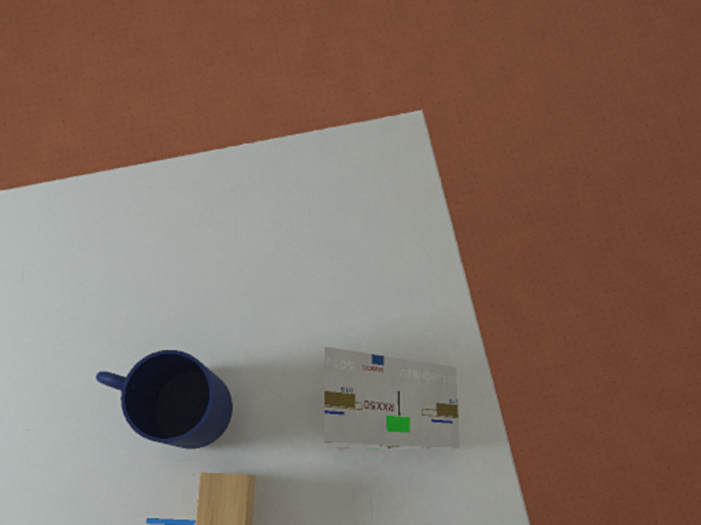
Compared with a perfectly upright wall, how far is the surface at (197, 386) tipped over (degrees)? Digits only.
90
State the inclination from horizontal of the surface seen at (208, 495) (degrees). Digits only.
0
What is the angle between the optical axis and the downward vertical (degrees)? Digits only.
16
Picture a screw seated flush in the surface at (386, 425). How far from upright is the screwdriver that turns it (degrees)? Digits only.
44
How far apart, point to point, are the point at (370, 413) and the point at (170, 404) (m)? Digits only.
0.196
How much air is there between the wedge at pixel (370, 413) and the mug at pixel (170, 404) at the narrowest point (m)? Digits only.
0.087
